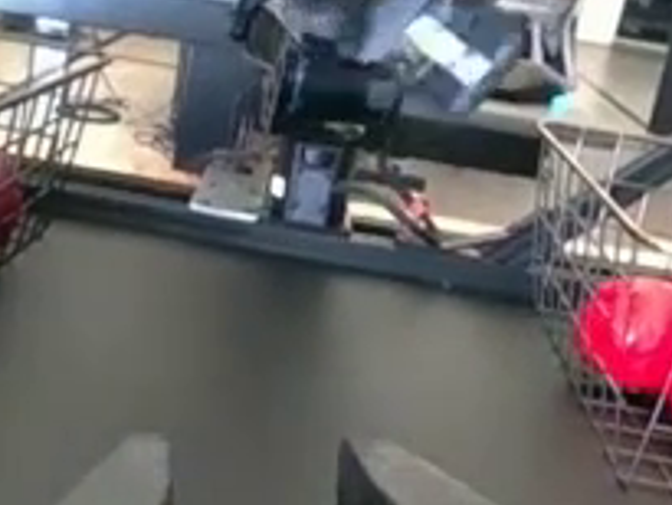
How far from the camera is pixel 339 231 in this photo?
0.745m

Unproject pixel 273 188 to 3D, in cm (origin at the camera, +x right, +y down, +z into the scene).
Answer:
(-4.7, -4.5, 76.7)

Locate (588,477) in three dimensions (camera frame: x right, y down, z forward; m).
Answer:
(0.115, 0.106, 0.518)

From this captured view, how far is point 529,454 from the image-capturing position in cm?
52.8

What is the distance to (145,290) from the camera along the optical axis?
2.062ft

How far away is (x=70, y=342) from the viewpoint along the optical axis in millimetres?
544

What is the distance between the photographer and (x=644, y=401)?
2.023ft

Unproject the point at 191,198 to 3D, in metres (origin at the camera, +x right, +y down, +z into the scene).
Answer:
(-0.105, -0.039, 0.757)

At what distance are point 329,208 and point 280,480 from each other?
31.5cm

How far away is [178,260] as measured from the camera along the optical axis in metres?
0.688

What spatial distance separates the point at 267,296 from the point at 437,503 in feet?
1.886

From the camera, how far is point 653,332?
595mm

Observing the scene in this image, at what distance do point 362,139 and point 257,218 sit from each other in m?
0.091

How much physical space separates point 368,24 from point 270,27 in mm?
140

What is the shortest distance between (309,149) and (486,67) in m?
0.186

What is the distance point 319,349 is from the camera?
60.0cm

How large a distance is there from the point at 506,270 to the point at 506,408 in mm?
197

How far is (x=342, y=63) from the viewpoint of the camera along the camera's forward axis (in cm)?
72.5
